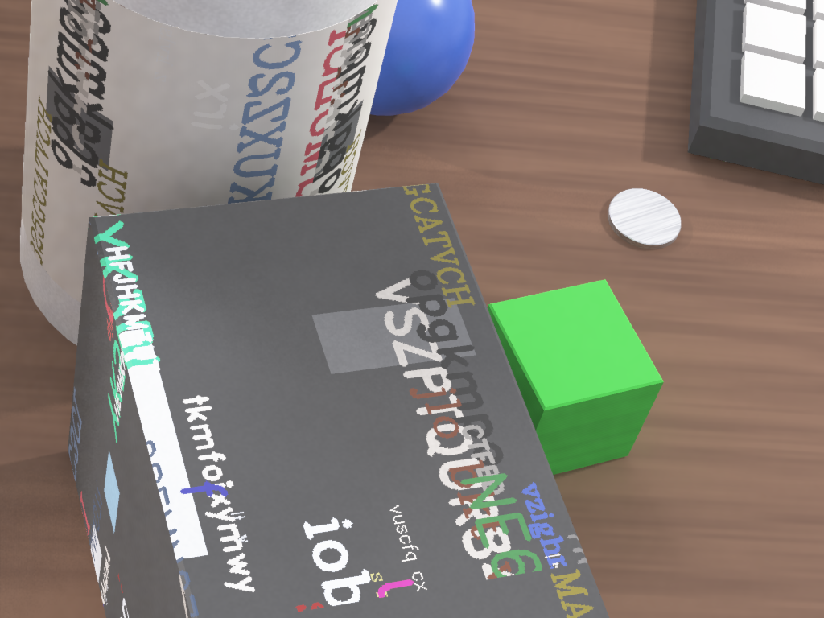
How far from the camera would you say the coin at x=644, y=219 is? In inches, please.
~18.6 inches
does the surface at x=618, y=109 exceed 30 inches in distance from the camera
no
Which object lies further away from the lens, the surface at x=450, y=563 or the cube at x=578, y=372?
the cube at x=578, y=372
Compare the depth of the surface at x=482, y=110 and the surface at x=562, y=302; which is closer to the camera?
the surface at x=562, y=302
